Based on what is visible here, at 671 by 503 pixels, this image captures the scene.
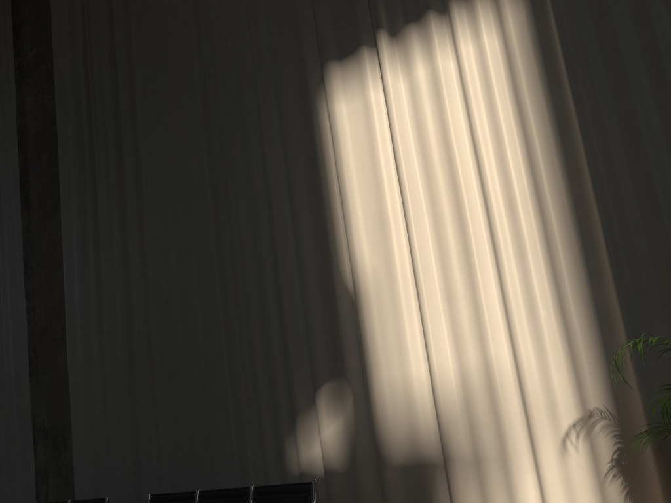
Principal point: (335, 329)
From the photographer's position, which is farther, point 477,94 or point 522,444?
point 477,94

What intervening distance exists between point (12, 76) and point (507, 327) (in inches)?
319

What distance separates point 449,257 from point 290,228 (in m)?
1.68

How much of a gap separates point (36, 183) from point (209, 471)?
16.7ft

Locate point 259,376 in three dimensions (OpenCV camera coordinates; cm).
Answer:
(-72, 45, 545)

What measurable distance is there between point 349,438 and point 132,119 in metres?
4.59

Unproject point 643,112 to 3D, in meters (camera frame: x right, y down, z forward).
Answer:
(2.05, -1.44, 3.83)

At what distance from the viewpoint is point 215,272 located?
19.0 ft

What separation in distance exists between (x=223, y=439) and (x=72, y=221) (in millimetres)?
3685

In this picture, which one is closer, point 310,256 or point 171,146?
point 310,256

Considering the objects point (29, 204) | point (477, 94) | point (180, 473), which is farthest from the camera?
point (29, 204)

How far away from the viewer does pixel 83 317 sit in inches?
274

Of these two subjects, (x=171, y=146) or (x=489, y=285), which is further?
(x=171, y=146)

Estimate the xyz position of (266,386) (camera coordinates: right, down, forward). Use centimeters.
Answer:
(-65, 54, 544)

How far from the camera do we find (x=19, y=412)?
7606 millimetres

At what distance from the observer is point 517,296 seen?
13.8 feet

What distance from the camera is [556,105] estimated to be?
4.18 metres

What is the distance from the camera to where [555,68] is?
4199 mm

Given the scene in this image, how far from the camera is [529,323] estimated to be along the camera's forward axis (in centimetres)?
416

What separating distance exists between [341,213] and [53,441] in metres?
5.01

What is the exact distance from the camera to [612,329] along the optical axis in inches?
153

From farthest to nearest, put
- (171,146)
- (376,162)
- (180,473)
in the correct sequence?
(171,146), (180,473), (376,162)

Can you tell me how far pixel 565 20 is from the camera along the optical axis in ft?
13.8
